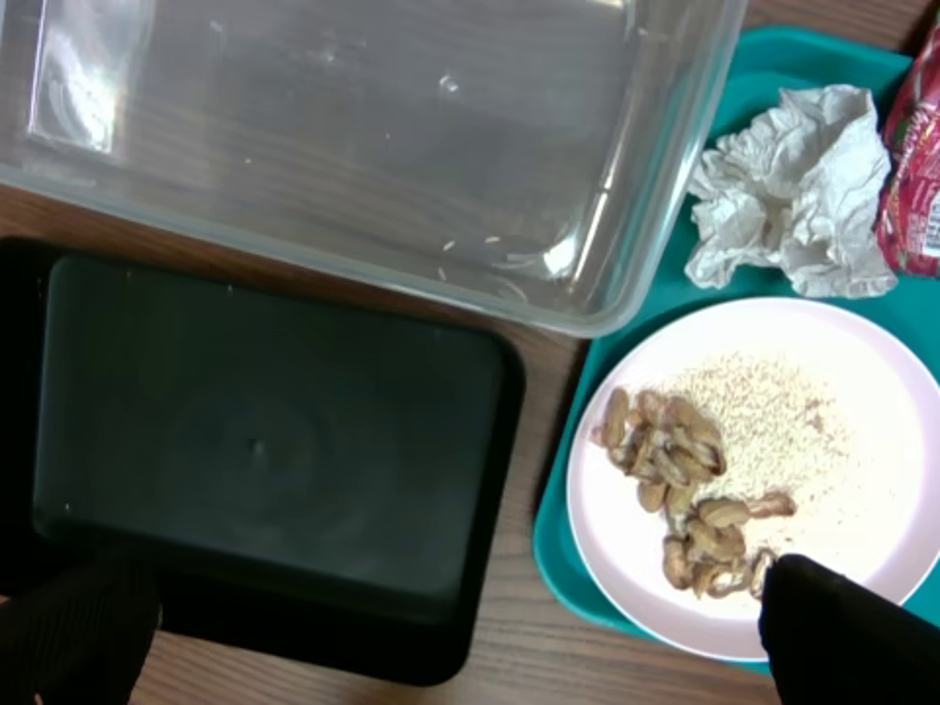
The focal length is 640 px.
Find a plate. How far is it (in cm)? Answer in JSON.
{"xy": [852, 451], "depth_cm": 31.5}
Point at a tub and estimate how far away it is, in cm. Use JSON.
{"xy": [324, 159], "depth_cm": 31.8}
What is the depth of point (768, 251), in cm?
27.6
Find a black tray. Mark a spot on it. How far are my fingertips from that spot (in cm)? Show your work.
Where the fingertips would meet: at (456, 579), depth ≈ 9.5 cm
Black tray: at (243, 451), depth ≈ 34.7 cm
Ahead = object depth - fingertip depth = 34.7 - 9.5 = 25.2 cm
Right of the fingertips ≈ -11.9 cm
Down from the fingertips ≈ 1.9 cm
Distance = sqrt(ahead^2 + right^2 + down^2) = sqrt(25.2^2 + (-11.9)^2 + 1.9^2) = 27.9 cm
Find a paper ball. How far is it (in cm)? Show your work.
Location: (796, 187)
Edge pixels: (790, 91), (790, 282)
Span in the image = 282 - 91 = 191 px
True span ≈ 8.3 cm
Distance from the camera = focal length * true span / span in the image = 640 * 8.3 / 191 = 27.8 cm
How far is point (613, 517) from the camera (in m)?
0.331
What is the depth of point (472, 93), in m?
0.308
